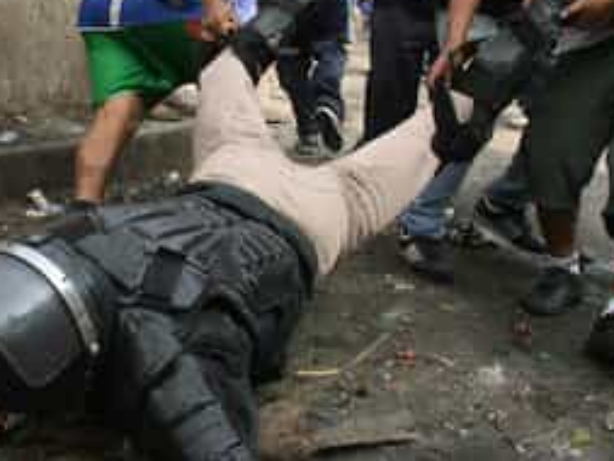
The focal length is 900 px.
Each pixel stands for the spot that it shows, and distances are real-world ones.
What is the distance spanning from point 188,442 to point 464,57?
188 cm

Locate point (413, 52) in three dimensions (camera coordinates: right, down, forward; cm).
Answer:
(42, -72, 371)

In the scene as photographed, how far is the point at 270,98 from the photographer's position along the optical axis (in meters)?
7.72

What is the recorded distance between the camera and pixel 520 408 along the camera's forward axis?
2.50 metres

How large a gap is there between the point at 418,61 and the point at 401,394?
1689mm

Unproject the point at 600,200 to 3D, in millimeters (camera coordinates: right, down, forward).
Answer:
(1492, -161, 4913)

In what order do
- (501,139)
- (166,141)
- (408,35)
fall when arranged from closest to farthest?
(408,35) < (166,141) < (501,139)

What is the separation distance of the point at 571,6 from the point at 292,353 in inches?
52.9

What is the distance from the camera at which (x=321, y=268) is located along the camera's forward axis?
2555 mm

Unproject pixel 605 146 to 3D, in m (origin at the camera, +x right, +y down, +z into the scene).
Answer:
(0.96, -0.28, 3.12)

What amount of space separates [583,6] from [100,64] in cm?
167

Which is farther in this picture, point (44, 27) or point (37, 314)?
point (44, 27)

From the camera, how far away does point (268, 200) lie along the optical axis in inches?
97.0

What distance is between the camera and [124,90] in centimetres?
331

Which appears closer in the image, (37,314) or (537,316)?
(37,314)

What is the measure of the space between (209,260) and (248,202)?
1.26 feet

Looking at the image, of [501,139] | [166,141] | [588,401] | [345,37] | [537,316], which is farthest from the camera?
[501,139]

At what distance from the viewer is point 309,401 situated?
7.91ft

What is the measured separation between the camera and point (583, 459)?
2.27 metres

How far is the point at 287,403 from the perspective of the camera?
2375 mm

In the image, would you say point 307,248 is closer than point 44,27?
Yes

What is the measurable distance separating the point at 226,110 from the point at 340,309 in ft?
2.53

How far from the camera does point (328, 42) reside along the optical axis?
520 cm
